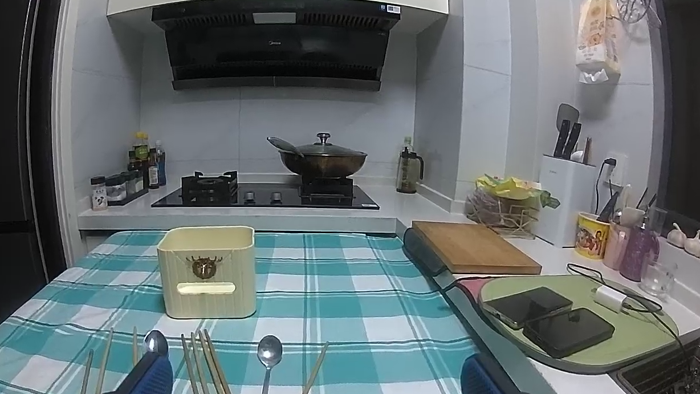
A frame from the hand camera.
range to the large spoon at pixel 154,340 - 454 millimetres.
width (the cream utensil box at pixel 205,263) - 155 millimetres.
